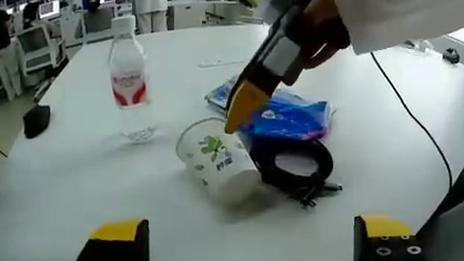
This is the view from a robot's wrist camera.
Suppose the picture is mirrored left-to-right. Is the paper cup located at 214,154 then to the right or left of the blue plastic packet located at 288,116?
right
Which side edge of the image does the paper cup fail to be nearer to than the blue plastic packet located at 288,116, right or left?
right
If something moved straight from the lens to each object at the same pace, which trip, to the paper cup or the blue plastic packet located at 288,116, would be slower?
the blue plastic packet
